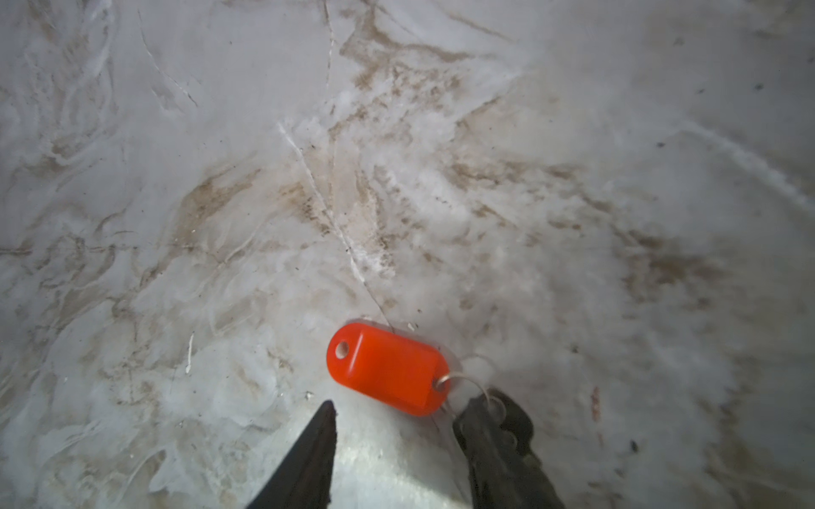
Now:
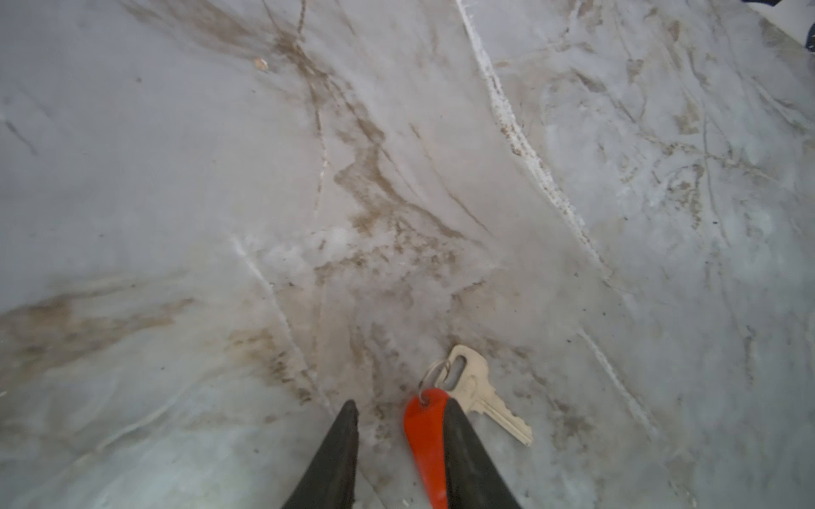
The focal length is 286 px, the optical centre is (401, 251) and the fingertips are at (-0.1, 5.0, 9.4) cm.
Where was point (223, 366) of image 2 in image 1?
[277, 210]
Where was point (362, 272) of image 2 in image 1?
[364, 123]
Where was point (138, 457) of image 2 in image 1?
[240, 267]
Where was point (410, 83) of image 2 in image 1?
out of view
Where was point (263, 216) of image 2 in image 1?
[293, 100]
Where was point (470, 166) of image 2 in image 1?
out of view
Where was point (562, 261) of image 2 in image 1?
[644, 31]
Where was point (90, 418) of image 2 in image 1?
[221, 243]
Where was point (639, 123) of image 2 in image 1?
out of view
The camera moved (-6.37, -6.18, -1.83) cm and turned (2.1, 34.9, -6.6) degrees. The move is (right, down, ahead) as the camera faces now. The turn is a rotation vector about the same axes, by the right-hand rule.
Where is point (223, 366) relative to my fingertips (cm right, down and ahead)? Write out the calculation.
Same point in image 1: (277, 210)
Lens distortion: small
With the camera's turn undone = (277, 210) rotated by (-2.1, -34.9, 6.6) degrees = (-46, 156)
Disparity in x = -46 − 223 = -269 px
Pixels from centre = -46 − 401 = -447 px
Depth = (focal length × move right − pixels from centre × move ahead) / disparity = (286 × (-6.37) − (-447) × (-1.83)) / (-269) = (-1821.82 − 818.01) / (-269) = -2639.83 / (-269) = 9.8 cm
Right of the camera ≈ -6.1 cm
Down from the camera ≈ 3.7 cm
Offset = (right, down, depth) − fingertips = (-6.1, 3.7, 9.8) − (-0.1, 5.0, 9.4) = (-6.0, -1.3, 0.4) cm
Would the fingertips close on that exact spot? no
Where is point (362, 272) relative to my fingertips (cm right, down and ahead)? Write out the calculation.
Same point in image 1: (364, 123)
Lens distortion: small
With the camera's turn undone = (364, 123) rotated by (-2.1, -34.9, 6.6) degrees = (167, 82)
Disparity in x = 167 − 362 = -195 px
Pixels from centre = 167 − 401 = -234 px
Depth = (focal length × move right − pixels from centre × move ahead) / disparity = (286 × (-6.37) − (-234) × (-1.83)) / (-195) = (-1821.82 − 428.22) / (-195) = -2250.04 / (-195) = 11.5 cm
Right of the camera = (x − centre x) × depth / focal length = (362 − 401) × 11.5 / 286 = -1.6 cm
Down from the camera = (y − centre y) × depth / focal length = (272 − 251) × 11.5 / 286 = 0.8 cm
Offset = (right, down, depth) − fingertips = (-1.6, 0.8, 11.5) − (-0.1, 5.0, 9.4) = (-1.5, -4.2, 2.1) cm
Would the fingertips close on that exact spot? no
